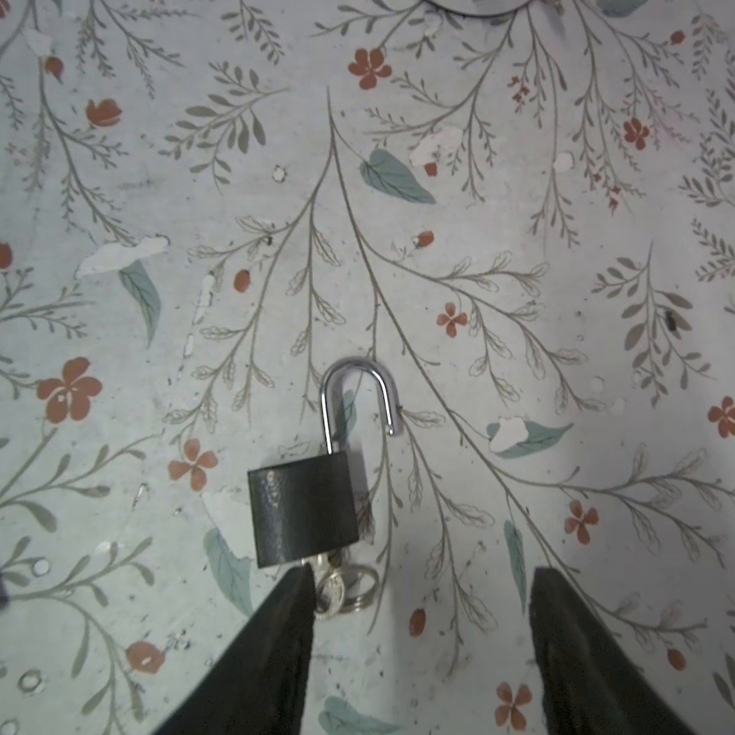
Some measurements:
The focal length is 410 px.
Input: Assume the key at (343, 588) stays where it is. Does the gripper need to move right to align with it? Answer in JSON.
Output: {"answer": false}
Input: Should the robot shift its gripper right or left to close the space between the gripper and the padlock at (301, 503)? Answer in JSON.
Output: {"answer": "left"}
